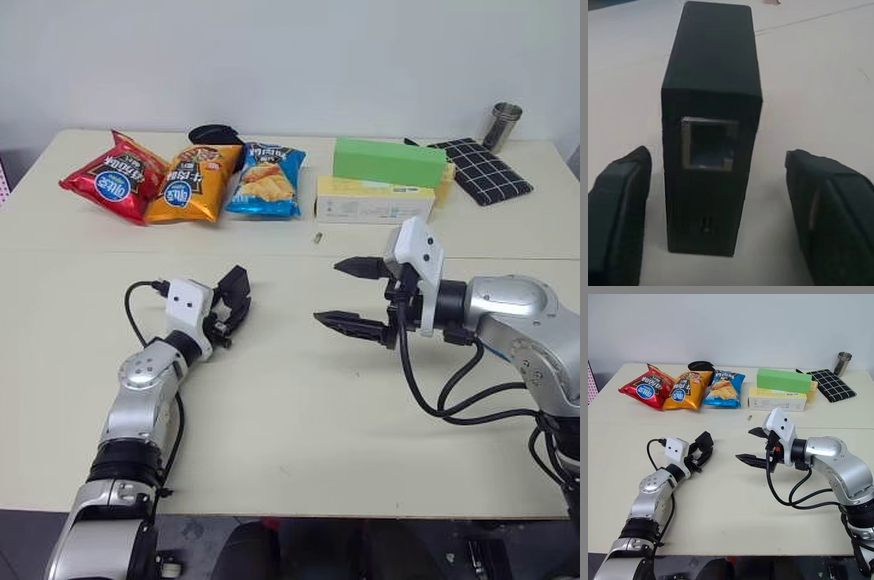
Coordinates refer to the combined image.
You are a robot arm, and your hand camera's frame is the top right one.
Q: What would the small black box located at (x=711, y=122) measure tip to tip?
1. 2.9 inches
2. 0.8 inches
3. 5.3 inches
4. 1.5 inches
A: 1
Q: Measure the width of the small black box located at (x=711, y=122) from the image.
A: 0.8 inches
